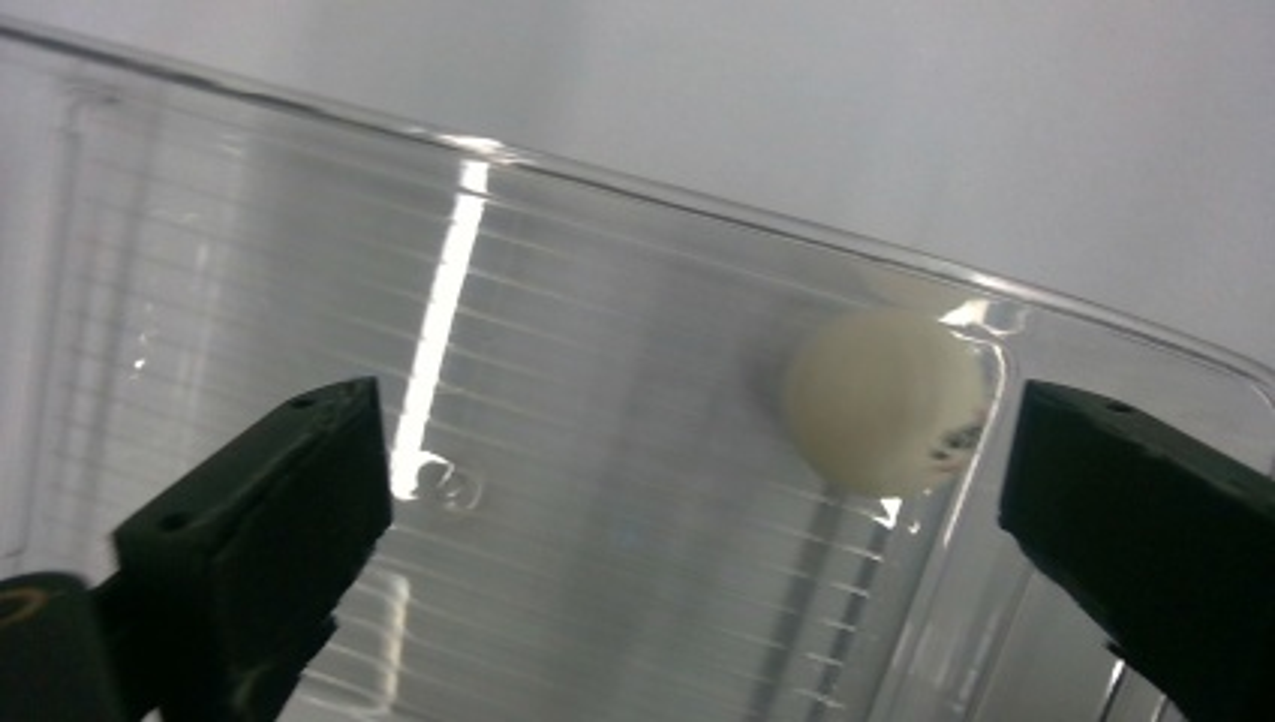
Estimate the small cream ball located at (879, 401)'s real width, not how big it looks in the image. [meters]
about 0.049 meters
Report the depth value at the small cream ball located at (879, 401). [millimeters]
about 149 millimeters
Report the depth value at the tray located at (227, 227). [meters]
about 0.170 meters
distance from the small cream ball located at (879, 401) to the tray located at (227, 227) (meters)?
about 0.171 meters
